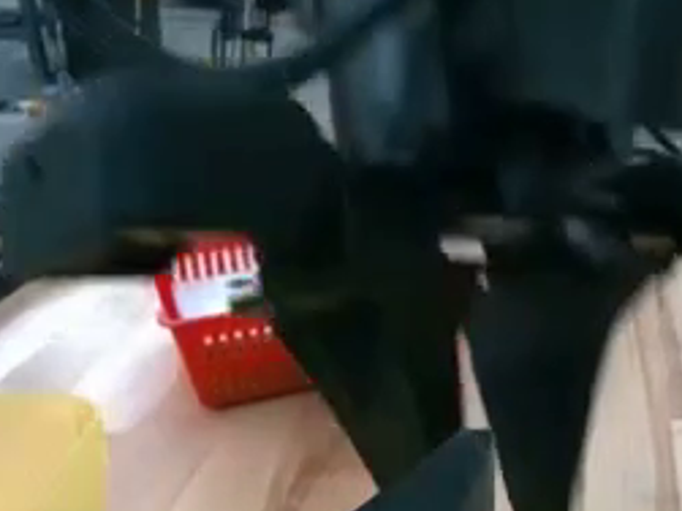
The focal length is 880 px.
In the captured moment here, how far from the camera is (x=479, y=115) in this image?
19.3 centimetres

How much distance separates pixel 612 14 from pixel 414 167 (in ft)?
0.168

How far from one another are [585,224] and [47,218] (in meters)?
0.114

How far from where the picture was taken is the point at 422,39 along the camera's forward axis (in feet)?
0.627

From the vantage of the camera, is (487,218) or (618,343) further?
(618,343)

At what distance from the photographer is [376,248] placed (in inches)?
6.97

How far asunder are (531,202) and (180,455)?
28.0 cm

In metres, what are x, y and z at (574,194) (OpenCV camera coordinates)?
(0.054, -0.015, 0.201)

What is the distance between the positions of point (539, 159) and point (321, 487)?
243 mm

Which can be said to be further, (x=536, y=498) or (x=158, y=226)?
(x=536, y=498)

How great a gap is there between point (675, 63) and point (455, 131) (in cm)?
5.1

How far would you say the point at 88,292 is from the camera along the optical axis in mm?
599

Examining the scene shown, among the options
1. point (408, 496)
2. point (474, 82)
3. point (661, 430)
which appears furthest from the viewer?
point (661, 430)

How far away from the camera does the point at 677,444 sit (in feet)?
1.335

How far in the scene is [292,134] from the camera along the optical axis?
166 millimetres

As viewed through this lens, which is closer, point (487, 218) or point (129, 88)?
point (129, 88)

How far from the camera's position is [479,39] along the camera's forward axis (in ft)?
0.620

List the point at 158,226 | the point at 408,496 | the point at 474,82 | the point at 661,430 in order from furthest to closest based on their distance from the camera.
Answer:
the point at 661,430
the point at 474,82
the point at 158,226
the point at 408,496

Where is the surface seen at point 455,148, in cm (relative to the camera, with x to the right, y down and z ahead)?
(2.5, -2.3, 19.2)

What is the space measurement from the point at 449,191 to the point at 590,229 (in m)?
0.039

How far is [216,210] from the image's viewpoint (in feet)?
0.513

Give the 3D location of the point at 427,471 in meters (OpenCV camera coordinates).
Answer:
(0.009, 0.022, 0.091)

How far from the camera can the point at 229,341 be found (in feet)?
1.473
